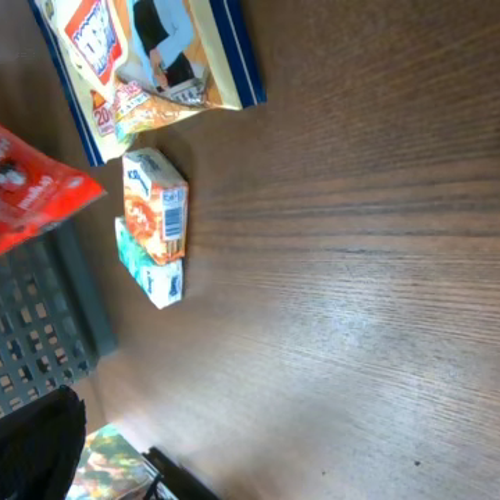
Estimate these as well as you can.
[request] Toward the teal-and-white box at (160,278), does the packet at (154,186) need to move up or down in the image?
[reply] down
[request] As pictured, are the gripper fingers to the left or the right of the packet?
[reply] right
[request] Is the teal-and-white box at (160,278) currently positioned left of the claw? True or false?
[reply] True
